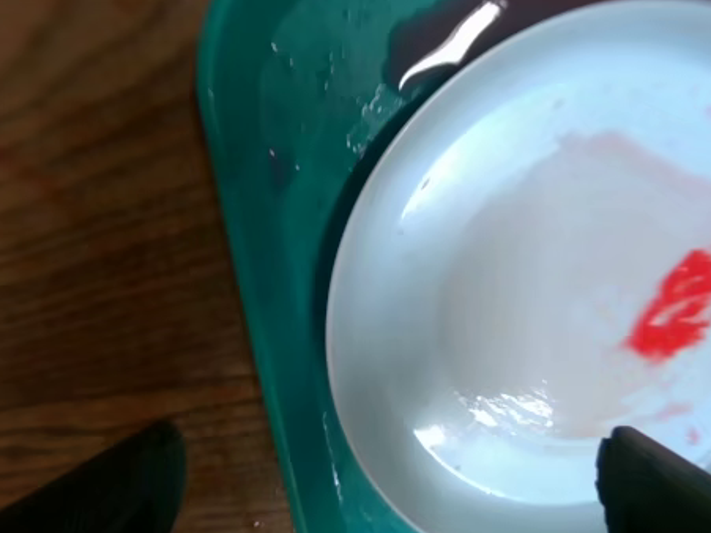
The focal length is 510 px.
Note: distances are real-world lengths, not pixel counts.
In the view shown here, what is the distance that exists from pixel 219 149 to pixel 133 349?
0.072m

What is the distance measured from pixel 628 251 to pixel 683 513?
0.118 m

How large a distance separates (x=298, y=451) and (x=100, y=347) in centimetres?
7.2

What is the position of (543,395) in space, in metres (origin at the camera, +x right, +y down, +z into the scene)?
(0.067, 0.046, 0.179)

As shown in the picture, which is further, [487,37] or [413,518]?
[413,518]

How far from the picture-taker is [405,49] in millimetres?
150

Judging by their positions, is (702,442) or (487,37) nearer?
(487,37)

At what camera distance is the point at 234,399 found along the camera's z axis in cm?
17.6

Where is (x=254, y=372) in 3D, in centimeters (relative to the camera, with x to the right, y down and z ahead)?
(-3.3, 3.6, 17.4)

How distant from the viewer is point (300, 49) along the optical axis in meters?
0.149

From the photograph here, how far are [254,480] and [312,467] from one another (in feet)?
0.074

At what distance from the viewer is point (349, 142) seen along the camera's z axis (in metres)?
0.156

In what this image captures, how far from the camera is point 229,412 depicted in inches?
6.95

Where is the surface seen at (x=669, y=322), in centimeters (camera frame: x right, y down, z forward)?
(11.2, 2.0, 17.4)

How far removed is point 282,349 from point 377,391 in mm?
36

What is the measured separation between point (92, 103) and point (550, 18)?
137mm

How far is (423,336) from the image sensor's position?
171 mm

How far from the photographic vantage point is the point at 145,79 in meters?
0.152

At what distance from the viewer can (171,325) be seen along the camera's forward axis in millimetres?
169

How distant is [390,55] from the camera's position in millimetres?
150

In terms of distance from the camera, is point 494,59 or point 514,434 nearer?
point 494,59
